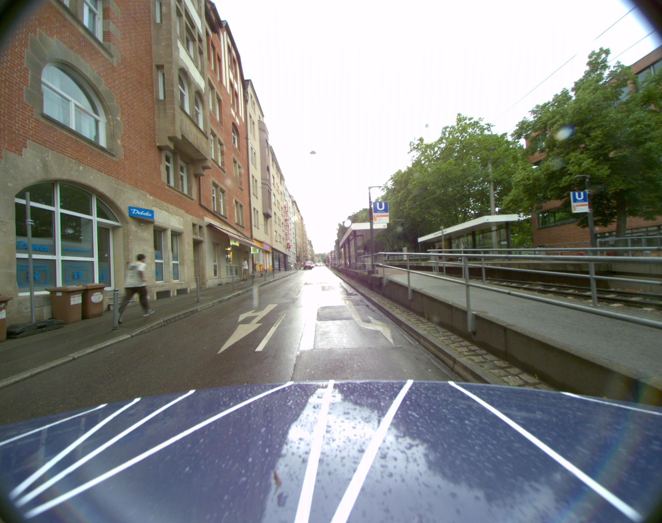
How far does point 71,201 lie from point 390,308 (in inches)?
459

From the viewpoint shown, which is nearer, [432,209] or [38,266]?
[38,266]

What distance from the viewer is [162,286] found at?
1000 centimetres

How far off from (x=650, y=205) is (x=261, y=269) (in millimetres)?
28771

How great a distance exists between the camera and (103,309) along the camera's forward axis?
6.84 meters

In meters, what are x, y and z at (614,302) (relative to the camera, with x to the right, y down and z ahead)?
(9.17, 1.26, 7.55)

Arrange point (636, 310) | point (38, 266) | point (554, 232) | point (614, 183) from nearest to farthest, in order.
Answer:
1. point (38, 266)
2. point (636, 310)
3. point (614, 183)
4. point (554, 232)

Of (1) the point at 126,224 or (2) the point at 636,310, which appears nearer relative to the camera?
(2) the point at 636,310

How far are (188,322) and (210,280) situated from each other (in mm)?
7627

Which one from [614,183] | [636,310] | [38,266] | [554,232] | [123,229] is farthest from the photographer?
[554,232]

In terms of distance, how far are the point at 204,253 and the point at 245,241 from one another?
5.23 meters

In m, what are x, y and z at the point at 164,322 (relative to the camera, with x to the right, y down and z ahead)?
(-4.48, 1.56, 6.21)

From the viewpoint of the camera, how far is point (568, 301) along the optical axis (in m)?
7.89

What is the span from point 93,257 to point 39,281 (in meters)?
1.48

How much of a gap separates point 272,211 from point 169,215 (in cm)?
2048

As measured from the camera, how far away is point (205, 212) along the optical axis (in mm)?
13692

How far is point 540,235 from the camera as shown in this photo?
1178 inches

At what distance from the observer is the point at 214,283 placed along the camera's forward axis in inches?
559

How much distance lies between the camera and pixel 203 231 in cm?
1336

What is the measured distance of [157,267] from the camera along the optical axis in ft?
33.1

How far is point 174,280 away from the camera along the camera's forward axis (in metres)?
11.1

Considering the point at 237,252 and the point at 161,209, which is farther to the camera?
the point at 237,252

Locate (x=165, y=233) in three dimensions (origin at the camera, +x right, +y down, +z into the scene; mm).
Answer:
(-7331, -1354, 10201)
